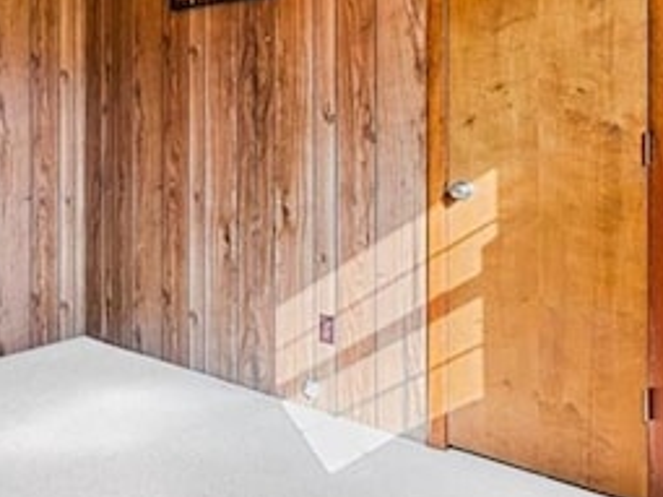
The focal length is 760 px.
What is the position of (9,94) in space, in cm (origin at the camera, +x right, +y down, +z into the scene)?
(-167, -79, 365)

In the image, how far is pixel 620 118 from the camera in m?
2.53

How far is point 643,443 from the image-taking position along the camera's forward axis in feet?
8.65

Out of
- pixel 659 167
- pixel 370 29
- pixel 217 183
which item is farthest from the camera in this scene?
pixel 217 183

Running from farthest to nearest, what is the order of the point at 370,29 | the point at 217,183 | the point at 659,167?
1. the point at 217,183
2. the point at 370,29
3. the point at 659,167

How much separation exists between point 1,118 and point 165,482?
82.7 inches

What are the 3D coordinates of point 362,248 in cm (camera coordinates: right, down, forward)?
(11, -1, 310)

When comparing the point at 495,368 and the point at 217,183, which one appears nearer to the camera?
the point at 495,368

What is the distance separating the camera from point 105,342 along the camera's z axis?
4.11 m

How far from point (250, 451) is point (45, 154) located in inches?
79.1

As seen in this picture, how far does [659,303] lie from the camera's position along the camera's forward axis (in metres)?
2.53

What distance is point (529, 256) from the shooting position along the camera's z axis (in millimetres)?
2756

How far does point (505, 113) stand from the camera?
273 centimetres

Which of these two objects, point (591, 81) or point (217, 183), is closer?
point (591, 81)

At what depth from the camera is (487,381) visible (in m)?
2.90

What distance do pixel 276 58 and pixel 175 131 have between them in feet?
2.37

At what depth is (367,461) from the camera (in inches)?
113

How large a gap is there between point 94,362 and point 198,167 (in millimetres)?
1125

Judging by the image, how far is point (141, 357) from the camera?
3.89 meters

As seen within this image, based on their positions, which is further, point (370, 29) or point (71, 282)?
point (71, 282)

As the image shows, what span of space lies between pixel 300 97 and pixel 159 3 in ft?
3.38

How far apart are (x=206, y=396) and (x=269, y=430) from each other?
446 millimetres

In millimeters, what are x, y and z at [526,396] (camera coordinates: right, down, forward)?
(625, 476, 2835)
